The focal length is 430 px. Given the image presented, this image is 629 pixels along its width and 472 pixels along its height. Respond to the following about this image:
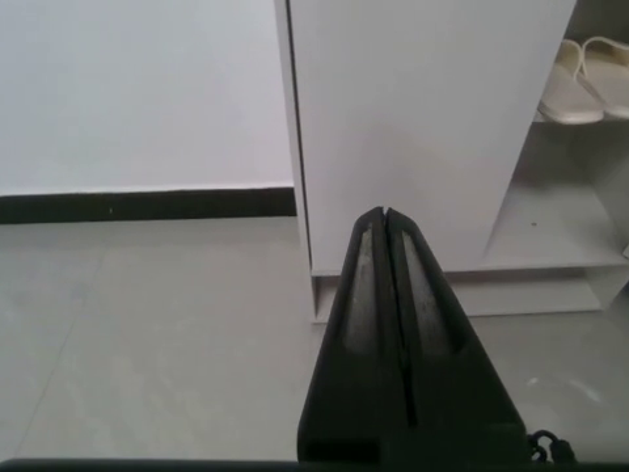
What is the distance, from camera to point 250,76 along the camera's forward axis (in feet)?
1.753

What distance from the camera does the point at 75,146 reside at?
23.91 inches

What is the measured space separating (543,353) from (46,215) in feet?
2.461

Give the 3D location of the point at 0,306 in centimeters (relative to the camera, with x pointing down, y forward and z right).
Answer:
(9.7, 61.5, -43.3)

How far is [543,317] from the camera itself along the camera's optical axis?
1.852 ft

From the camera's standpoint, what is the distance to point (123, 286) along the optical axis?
24.54 inches

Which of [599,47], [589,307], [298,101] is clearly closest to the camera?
[298,101]

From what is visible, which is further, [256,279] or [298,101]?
[256,279]

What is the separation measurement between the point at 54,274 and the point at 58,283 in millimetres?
20

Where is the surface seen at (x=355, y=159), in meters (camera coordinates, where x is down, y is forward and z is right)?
(-0.066, 0.364, 0.035)

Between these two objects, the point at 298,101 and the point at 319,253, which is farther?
the point at 319,253

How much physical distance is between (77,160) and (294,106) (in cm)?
43.5

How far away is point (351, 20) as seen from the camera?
0.282m

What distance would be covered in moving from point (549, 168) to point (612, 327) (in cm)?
23.8

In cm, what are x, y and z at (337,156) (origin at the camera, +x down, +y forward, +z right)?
(-6.7, 36.2, 2.0)

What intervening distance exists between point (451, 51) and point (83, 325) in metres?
0.560

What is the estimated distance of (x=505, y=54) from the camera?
298 mm

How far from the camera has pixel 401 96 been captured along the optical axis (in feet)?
1.056

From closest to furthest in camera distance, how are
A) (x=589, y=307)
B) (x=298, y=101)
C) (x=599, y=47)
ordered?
(x=298, y=101), (x=599, y=47), (x=589, y=307)

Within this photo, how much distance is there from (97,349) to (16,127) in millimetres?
312

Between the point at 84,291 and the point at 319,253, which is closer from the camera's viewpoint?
the point at 319,253

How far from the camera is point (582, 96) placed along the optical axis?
0.396m

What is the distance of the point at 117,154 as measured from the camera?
61.5cm
